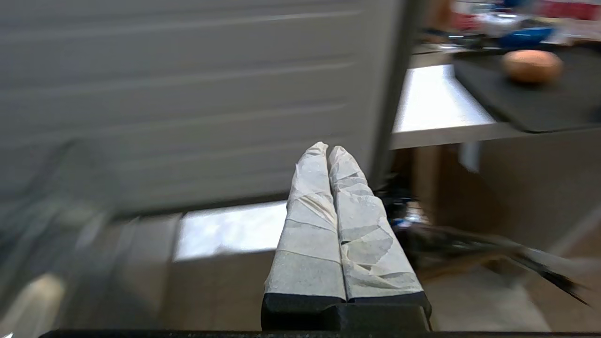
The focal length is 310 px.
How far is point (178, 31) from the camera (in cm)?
31.4
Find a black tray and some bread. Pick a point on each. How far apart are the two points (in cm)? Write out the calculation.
Black tray: at (554, 107), depth ≈ 58.2 cm
Bread: at (533, 66), depth ≈ 62.1 cm
Difference across the image ≈ 9.2 cm
Depth difference = 62.1 - 58.2 = 3.9 cm
Total distance = √(difference across the image² + depth difference²) = √(9.2² + 3.9²) = 10.0 cm
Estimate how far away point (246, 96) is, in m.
0.38
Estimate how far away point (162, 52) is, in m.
0.33
